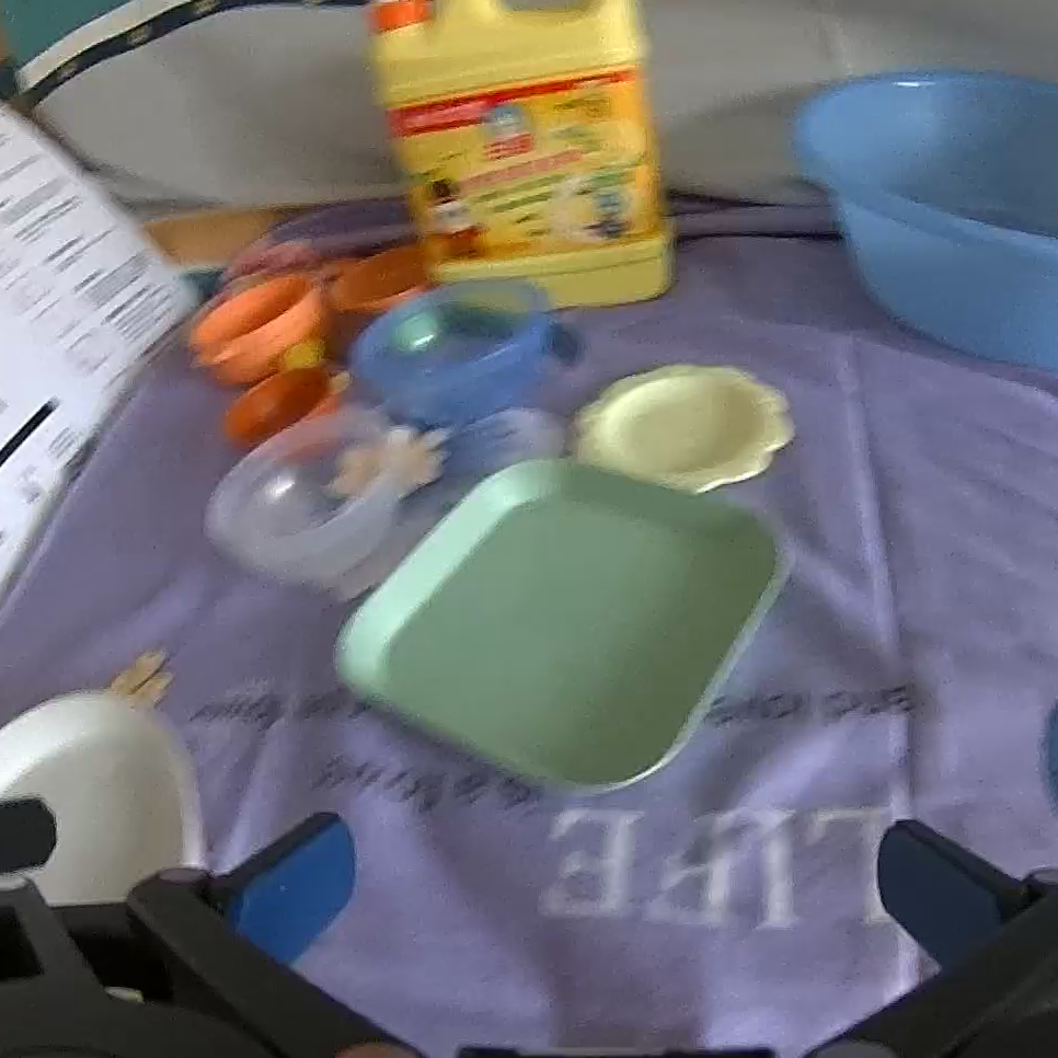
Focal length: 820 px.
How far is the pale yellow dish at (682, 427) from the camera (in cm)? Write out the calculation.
Real size: about 10.4 cm
Edges: (574, 419), (791, 436)
Size in pixels = sqrt((791 - 574)^2 + (436 - 419)^2) = 218 px
Depth = focal length * real size / size in pixels = 820 * 10.4 / 218 = 39.1 cm
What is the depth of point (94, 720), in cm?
29.5
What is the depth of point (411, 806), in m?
0.265
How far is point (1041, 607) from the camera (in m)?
0.277
